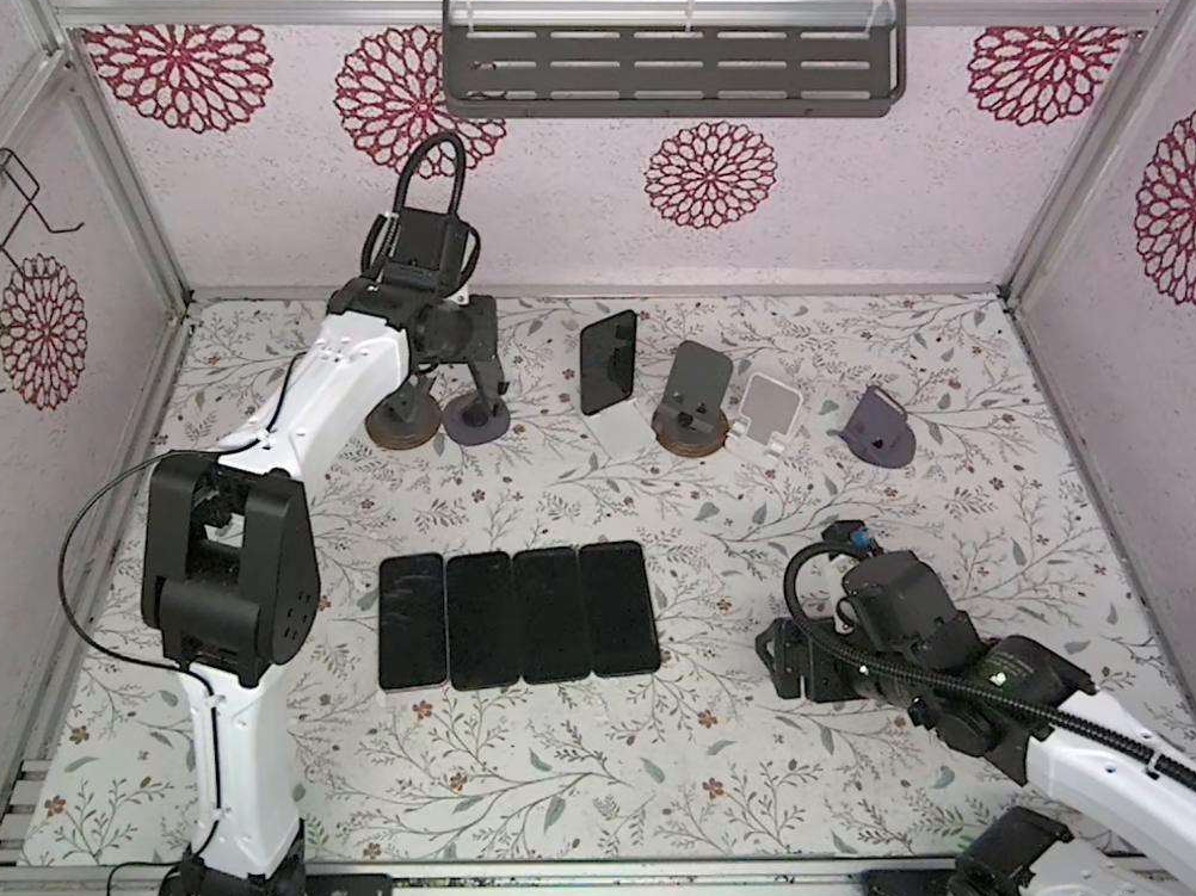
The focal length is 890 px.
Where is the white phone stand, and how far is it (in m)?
(626, 436), 1.085 m
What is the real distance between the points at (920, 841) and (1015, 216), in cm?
80.4
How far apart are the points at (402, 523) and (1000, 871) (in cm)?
64.7
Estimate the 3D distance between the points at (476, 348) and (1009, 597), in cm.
62.6
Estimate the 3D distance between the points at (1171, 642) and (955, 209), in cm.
57.3
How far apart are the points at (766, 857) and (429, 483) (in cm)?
52.1
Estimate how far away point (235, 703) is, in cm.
56.9
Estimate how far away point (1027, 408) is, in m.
1.118
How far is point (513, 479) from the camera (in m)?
1.053
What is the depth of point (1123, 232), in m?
1.072
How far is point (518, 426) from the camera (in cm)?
110.0
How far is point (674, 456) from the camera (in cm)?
106.7
